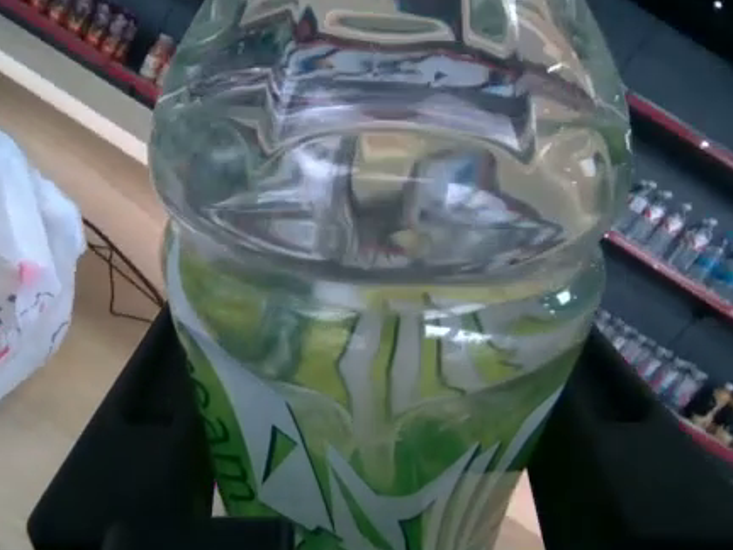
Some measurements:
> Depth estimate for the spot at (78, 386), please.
About 0.453 meters
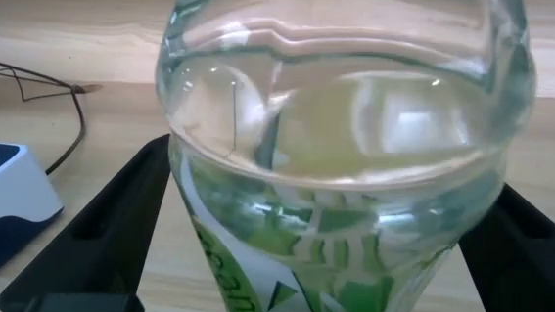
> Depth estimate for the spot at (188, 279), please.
About 0.226 meters
